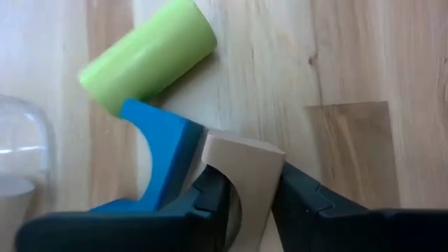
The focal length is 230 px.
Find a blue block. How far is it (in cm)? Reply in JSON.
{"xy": [171, 133], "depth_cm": 9.1}
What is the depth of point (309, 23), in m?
0.119
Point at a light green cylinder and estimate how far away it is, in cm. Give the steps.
Location: (162, 48)
Edges: (95, 99), (204, 16)
Span in the image = sqrt((204 - 95)^2 + (99 - 16)^2) = 137 px
Physical span ≈ 5.9 cm
Distance from the camera = focal length * physical span / span in the image = 230 * 5.9 / 137 = 9.9 cm
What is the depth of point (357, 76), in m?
0.115
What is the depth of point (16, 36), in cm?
13.4
